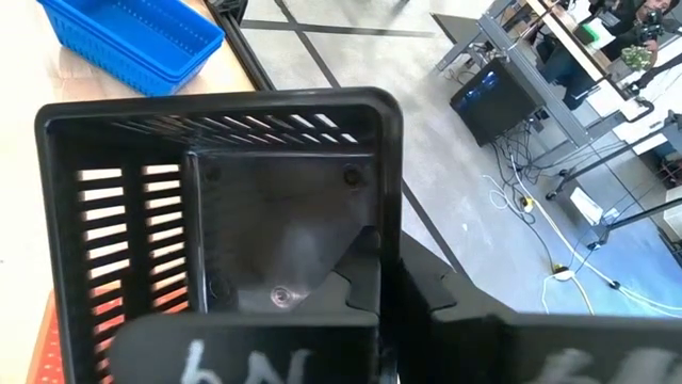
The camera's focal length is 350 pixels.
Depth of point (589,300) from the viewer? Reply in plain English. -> The range from the camera to point (589,300) is 2.52 m.
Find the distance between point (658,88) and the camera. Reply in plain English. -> Point (658,88) appears at a camera distance of 2.83 m.
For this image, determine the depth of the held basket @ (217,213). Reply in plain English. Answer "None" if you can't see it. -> From the lens, the held basket @ (217,213) is about 0.17 m away.
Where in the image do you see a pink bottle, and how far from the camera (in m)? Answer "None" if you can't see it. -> None
